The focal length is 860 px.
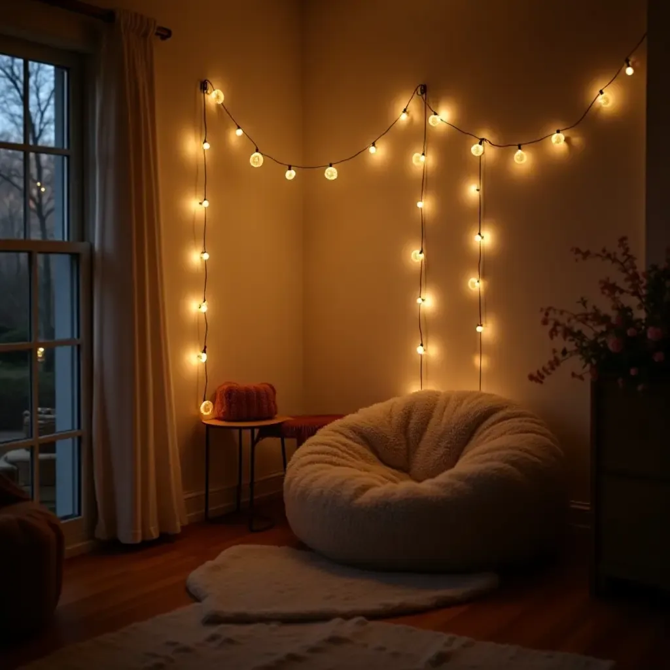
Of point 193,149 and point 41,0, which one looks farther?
point 193,149

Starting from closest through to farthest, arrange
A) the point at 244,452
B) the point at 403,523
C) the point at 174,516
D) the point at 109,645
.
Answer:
the point at 109,645, the point at 403,523, the point at 174,516, the point at 244,452

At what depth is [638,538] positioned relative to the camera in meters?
3.01

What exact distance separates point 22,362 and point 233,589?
1.25 meters

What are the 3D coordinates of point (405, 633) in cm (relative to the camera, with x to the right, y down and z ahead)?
(22, 93, 271)

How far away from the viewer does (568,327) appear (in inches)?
128

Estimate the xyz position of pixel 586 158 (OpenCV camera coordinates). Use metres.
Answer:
(1.12, -0.79, 3.85)

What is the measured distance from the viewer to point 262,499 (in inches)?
180

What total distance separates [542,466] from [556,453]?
16 centimetres

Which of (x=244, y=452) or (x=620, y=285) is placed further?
(x=244, y=452)

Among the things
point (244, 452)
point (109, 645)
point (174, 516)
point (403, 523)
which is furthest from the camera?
point (244, 452)

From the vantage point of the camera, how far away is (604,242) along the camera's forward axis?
12.5 ft

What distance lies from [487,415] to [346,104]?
1.91 metres

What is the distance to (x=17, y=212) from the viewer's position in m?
3.45

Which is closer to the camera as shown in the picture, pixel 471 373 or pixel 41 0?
pixel 41 0

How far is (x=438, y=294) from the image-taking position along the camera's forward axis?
14.2 feet

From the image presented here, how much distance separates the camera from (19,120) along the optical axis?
3.45 meters

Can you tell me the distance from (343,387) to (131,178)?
5.55 feet

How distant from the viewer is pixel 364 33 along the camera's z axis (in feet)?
15.0

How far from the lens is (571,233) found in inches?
154

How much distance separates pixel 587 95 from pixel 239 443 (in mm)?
2294

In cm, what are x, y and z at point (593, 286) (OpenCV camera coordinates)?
(115, -22, 384)

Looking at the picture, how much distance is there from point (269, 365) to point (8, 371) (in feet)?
5.11
